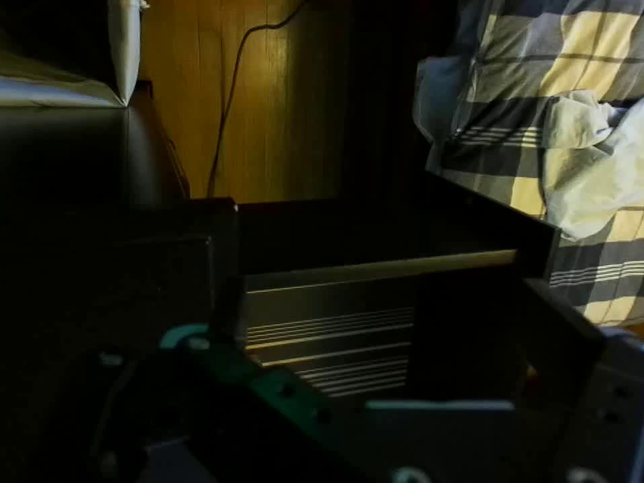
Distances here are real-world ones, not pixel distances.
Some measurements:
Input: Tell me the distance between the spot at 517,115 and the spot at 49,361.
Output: 94.7 cm
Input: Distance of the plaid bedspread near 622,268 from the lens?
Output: 123.7 cm
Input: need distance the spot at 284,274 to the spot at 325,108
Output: 117.1 cm
